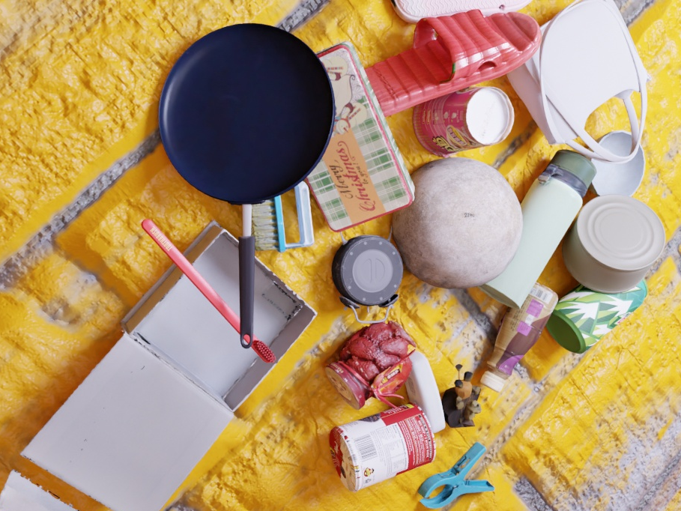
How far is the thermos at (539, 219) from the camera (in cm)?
97.1
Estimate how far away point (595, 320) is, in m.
0.997
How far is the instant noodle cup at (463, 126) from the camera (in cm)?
87.8
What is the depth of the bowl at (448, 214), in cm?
88.6
